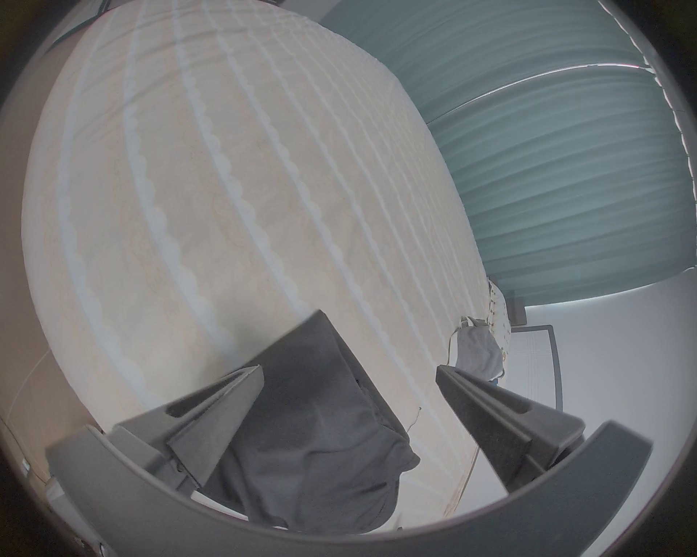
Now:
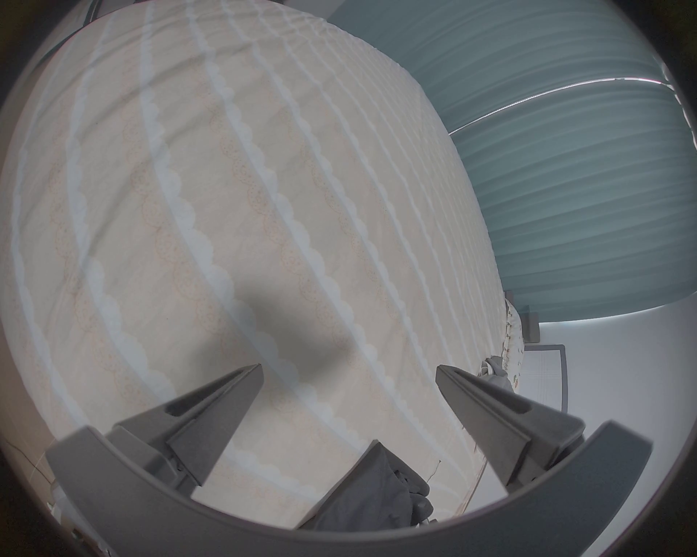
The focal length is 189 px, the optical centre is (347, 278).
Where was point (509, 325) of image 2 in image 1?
[492, 302]
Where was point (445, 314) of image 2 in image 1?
[406, 233]
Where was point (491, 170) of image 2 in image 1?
[469, 157]
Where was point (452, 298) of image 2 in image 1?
[415, 225]
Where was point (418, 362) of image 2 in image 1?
[374, 253]
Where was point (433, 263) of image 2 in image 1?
[391, 185]
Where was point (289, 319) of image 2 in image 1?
[246, 153]
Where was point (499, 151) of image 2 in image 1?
[476, 138]
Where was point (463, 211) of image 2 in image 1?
[432, 173]
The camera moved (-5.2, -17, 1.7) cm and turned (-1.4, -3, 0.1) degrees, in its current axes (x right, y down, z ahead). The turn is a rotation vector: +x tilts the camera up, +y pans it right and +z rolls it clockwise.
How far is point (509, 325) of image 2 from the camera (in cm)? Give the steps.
Match in image 1: (492, 302)
Lens distortion: too large to triangulate
Depth ≈ 94.3 cm
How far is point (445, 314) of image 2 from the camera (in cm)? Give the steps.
Match in image 1: (406, 233)
Lens distortion: too large to triangulate
Depth ≈ 33.6 cm
